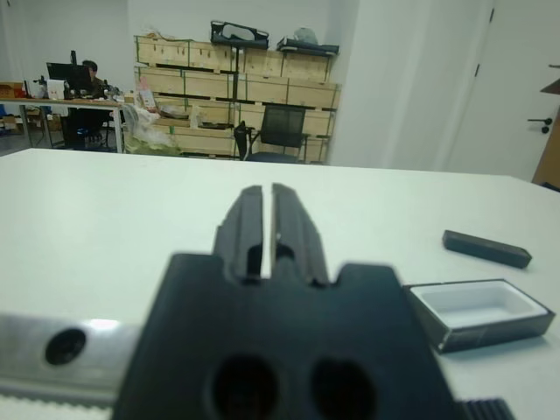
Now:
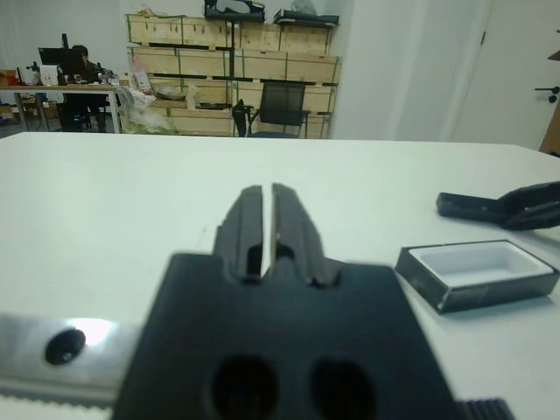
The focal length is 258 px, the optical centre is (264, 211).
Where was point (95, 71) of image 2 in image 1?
[102, 87]
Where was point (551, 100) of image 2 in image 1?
[544, 130]
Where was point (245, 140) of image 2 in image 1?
[245, 161]
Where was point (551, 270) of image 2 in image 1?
[546, 312]
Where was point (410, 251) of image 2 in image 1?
[412, 289]
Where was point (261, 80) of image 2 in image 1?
[263, 103]
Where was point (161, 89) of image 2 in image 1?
[165, 108]
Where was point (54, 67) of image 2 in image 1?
[61, 82]
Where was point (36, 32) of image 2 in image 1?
[45, 47]
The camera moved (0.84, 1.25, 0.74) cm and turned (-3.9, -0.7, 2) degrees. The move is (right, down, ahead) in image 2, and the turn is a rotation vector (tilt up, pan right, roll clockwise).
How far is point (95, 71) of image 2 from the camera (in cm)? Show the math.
Match in image 1: (102, 87)
Lens distortion: small
With the camera's turn undone = (102, 87) rotated by (3.9, 0.7, -2) degrees = (96, 72)
Disparity in x = 96 - 95 = 1 px, too small to triangulate
Depth by eye ~ 270.2 cm
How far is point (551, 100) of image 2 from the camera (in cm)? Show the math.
Match in image 1: (544, 130)
Lens distortion: too large to triangulate
Depth by eye ~ 159.8 cm
